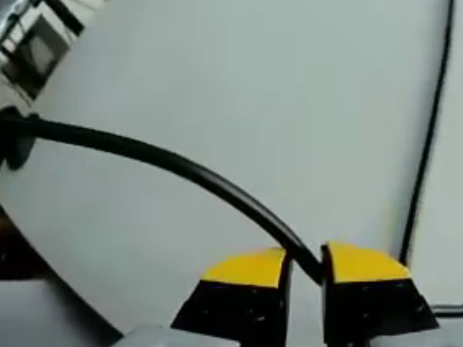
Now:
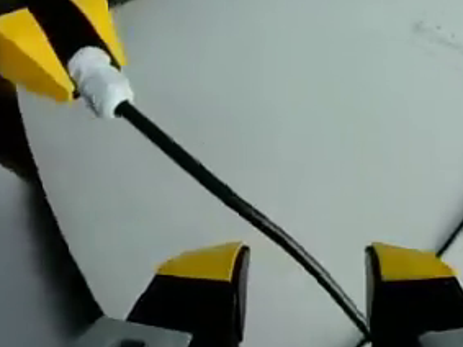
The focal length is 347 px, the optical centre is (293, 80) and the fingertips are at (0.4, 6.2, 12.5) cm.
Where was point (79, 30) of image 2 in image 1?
out of view
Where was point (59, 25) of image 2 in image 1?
out of view
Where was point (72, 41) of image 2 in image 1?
out of view
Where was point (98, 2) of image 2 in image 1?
out of view
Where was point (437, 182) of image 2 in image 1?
[395, 36]
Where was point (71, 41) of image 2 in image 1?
out of view
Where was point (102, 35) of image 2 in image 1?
out of view
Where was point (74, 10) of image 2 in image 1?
out of view
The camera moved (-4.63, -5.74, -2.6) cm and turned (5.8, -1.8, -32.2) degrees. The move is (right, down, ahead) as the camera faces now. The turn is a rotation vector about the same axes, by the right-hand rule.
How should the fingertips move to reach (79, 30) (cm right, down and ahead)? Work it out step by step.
Same point in image 1: out of view, so can't triangulate
Depth by eye ≈ 13.5 cm
Right of the camera ≈ -9.7 cm
Down from the camera ≈ -2.3 cm
Offset = (right, down, depth) − fingertips = (-9.7, -2.3, 13.5) − (0.4, 6.2, 12.5) = (-10.1, -8.5, 1.0) cm
Would the fingertips close on that exact spot? no
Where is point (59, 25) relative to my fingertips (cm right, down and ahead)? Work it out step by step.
Same point in image 1: out of view, so can't triangulate
Depth by eye ≈ 13.3 cm
Right of the camera ≈ -10.8 cm
Down from the camera ≈ -2.5 cm
Offset = (right, down, depth) − fingertips = (-10.8, -2.5, 13.3) − (0.4, 6.2, 12.5) = (-11.2, -8.7, 0.8) cm
Would the fingertips close on that exact spot? no
